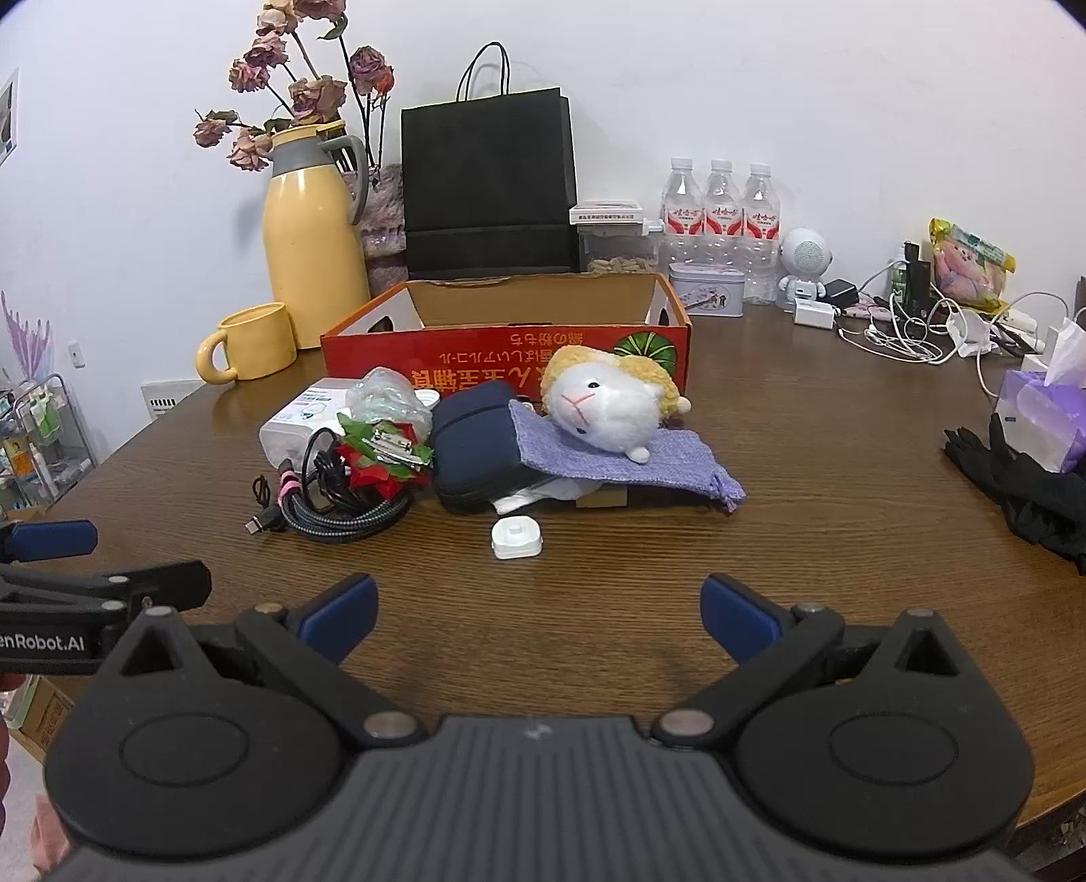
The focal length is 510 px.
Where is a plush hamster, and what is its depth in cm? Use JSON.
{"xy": [605, 401], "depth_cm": 28.6}
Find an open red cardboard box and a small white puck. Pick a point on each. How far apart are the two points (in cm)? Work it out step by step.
Open red cardboard box: pixel (476, 350), depth ≈ 41.5 cm
Small white puck: pixel (518, 538), depth ≈ 27.6 cm
Difference in the image plane ≈ 13.9 cm
Depth difference = 41.5 - 27.6 = 13.9 cm
Distance = √(difference in the image plane² + depth difference²) = √(13.9² + 13.9²) = 19.7 cm
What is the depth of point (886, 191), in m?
0.61
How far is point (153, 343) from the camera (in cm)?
102.0
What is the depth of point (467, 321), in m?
0.63
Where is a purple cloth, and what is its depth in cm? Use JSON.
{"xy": [625, 462], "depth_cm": 29.8}
